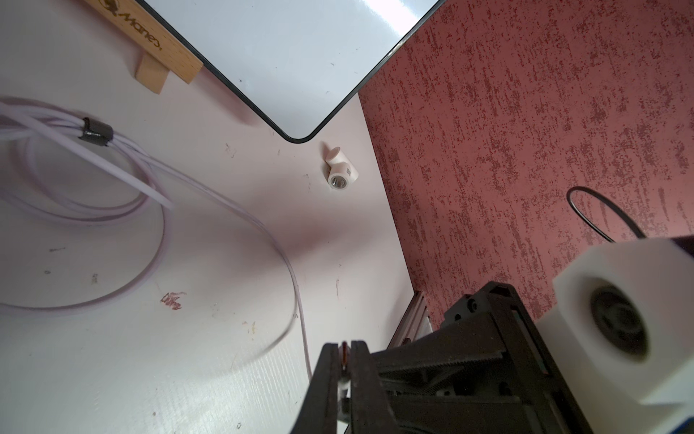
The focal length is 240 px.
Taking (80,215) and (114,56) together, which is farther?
(114,56)

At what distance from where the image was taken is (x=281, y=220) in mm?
316

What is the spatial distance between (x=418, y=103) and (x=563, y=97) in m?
0.322

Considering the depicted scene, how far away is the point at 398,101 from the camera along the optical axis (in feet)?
2.337

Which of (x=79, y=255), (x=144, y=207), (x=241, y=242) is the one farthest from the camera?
(x=241, y=242)

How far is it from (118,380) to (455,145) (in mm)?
728

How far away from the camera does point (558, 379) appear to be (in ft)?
0.378

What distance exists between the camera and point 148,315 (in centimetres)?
17.9

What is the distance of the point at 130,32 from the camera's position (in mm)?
170

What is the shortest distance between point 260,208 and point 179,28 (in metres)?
0.168

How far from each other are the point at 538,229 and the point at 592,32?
407 millimetres

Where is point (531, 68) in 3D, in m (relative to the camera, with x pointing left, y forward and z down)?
(-0.435, 0.566, -0.320)

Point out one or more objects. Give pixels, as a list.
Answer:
- charging cable [293, 277]

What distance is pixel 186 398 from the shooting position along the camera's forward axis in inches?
7.31

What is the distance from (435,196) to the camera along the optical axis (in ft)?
2.298

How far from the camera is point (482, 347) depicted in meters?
0.122

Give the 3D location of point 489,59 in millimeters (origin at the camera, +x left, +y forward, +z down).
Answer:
(-357, 600, -359)

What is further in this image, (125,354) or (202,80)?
(202,80)
